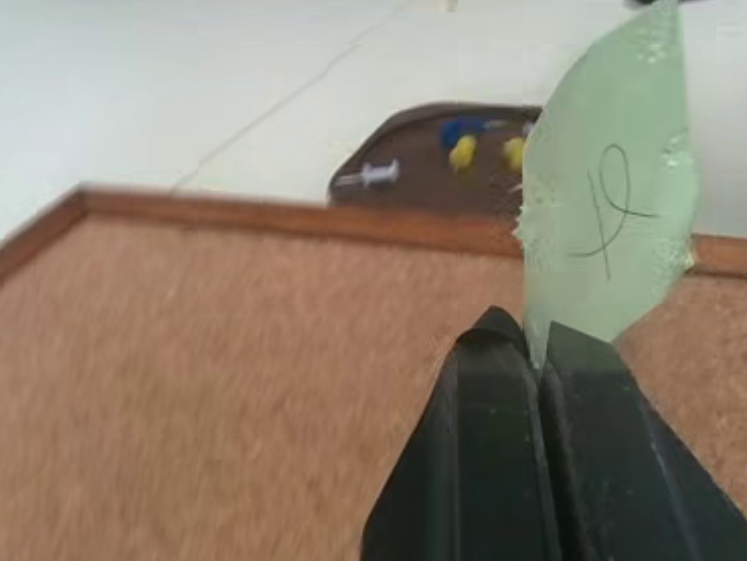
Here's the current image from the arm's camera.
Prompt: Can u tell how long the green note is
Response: 4.3 centimeters

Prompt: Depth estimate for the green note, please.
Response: 11.1 centimeters

